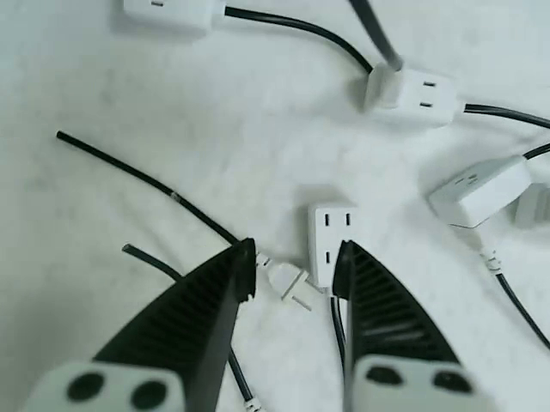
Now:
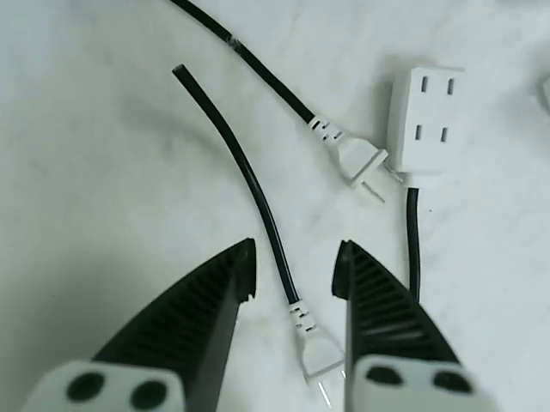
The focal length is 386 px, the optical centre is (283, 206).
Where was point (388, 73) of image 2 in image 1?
[303, 203]
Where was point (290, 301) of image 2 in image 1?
[246, 399]
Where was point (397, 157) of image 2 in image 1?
[314, 277]
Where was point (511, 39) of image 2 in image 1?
[400, 163]
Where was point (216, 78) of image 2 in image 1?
[164, 225]
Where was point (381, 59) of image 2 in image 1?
[297, 193]
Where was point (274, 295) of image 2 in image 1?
[231, 396]
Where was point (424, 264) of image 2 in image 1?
hidden
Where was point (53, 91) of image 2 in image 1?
[32, 253]
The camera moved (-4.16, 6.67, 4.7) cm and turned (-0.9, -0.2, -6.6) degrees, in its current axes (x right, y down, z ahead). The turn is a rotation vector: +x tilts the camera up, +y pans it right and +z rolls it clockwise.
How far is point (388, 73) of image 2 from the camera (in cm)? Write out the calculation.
In image 1: (303, 203)
Lens distortion: small
Without the rotation = (303, 203) rotated by (0.9, 0.2, 6.6) degrees = (305, 199)
Disparity in y = 199 − 73 = 126 px
Pixels from centre = 199 − 206 = -7 px
Depth = (focal length × move down − pixels from centre × move ahead) ÷ disparity = (386 × 6.67 − (-7) × 4.7) ÷ 126 = (2574.62 − (-32.9)) ÷ 126 = 2607.52 ÷ 126 = 20.7 cm
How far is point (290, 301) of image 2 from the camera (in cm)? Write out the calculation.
In image 1: (246, 399)
Lens distortion: small
Without the rotation = (246, 399) rotated by (0.9, 0.2, 6.6) degrees = (226, 386)
Disparity in y = 386 − 301 = 85 px
Pixels from centre = 386 − 206 = 180 px
Depth = (focal length × move down − pixels from centre × move ahead) ÷ disparity = (386 × 6.67 − 180 × 4.7) ÷ 85 = (2574.62 − 846) ÷ 85 = 1728.62 ÷ 85 = 20.3 cm
